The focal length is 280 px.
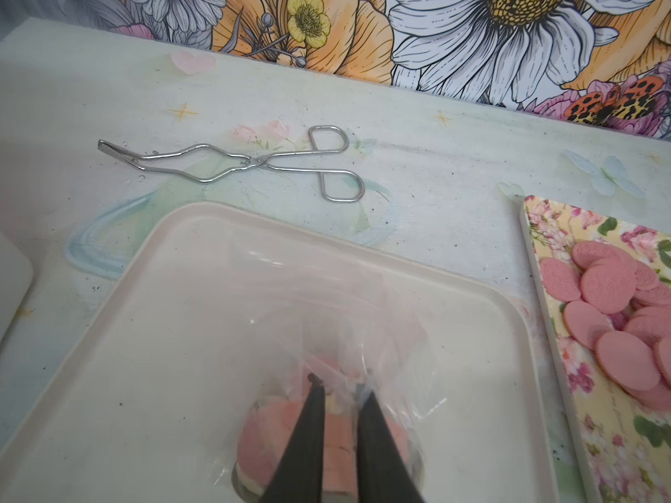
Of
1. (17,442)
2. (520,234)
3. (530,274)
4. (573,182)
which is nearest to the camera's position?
(17,442)

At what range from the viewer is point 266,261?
234 mm

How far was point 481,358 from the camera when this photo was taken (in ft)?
0.733

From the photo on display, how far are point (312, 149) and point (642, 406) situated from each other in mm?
363

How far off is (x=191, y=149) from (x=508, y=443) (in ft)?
1.158

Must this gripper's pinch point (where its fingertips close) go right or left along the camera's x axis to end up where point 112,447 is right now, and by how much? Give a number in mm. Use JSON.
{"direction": "left", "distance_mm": 125}

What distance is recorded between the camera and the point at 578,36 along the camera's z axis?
38.5 cm

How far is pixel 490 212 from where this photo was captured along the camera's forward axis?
1.029 feet

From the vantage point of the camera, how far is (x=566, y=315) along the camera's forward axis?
252mm

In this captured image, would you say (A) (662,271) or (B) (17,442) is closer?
(B) (17,442)

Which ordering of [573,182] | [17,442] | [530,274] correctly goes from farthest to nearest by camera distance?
[573,182]
[530,274]
[17,442]

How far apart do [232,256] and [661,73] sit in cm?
68.7

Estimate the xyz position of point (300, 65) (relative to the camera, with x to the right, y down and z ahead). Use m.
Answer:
(-0.052, -0.260, 0.415)

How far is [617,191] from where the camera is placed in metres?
0.380

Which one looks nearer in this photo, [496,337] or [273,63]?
[496,337]

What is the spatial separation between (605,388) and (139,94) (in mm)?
518

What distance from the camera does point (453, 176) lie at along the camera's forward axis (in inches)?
13.15

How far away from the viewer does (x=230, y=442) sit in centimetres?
17.2

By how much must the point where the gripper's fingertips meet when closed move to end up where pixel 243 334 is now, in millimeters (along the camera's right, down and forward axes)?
(-67, 7, 106)

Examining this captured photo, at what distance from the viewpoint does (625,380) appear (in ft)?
0.730

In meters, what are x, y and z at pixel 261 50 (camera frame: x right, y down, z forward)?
(-0.105, -0.271, 0.401)

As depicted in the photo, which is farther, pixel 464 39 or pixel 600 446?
pixel 464 39

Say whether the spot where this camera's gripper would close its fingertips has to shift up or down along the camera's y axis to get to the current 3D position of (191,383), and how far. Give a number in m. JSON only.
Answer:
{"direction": "down", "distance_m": 0.030}

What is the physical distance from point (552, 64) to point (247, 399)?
576mm

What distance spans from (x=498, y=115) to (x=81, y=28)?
58.3 centimetres

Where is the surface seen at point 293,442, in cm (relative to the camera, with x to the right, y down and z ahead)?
(-1.0, 4.4, 7.1)

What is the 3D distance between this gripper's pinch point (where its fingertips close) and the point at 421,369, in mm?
135
